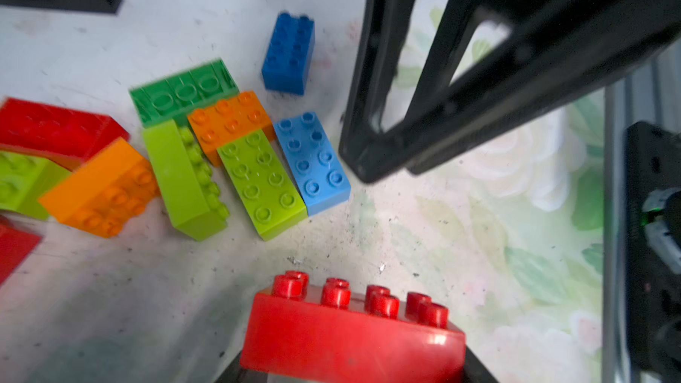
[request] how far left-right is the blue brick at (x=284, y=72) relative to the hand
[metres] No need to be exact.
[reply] 0.05 metres left
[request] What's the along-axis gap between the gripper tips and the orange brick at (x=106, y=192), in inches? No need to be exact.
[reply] 2 inches
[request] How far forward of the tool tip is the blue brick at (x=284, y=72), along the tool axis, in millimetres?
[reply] 146 millimetres
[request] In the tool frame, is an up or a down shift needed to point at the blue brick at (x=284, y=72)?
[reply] up
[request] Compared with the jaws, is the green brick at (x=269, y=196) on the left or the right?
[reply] left
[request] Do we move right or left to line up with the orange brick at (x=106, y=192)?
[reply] left
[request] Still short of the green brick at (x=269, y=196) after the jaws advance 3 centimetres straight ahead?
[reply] yes
